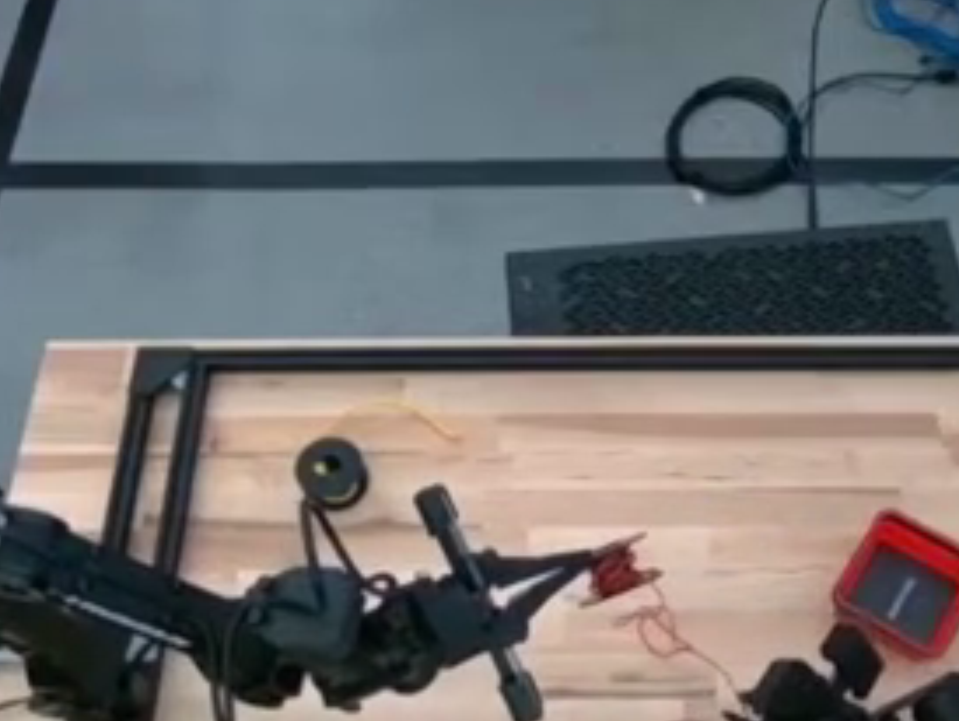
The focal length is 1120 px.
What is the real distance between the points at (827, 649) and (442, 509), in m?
0.357
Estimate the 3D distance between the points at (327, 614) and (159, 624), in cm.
12.3
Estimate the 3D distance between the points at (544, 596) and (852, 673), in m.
0.290
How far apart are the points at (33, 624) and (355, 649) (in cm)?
27.2
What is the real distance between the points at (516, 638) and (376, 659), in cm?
9.8
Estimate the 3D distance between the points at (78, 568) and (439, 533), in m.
0.230
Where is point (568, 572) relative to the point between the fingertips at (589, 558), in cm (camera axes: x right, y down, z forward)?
-1.5, 1.0, -0.8
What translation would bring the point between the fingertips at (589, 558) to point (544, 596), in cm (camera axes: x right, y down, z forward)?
-3.2, 2.7, -1.1
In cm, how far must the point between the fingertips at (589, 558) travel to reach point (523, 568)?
5.0
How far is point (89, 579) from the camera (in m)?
0.710
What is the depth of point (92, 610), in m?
0.724
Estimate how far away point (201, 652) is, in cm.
78.0
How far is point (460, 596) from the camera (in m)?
0.729
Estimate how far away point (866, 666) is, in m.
0.933
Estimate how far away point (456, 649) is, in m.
0.725
